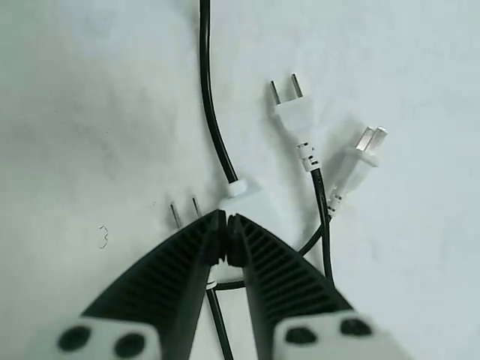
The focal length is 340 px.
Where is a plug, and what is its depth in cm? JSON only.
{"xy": [361, 159], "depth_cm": 18.5}
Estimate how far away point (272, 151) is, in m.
0.196
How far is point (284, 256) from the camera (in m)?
0.106
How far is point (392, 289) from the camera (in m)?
0.213
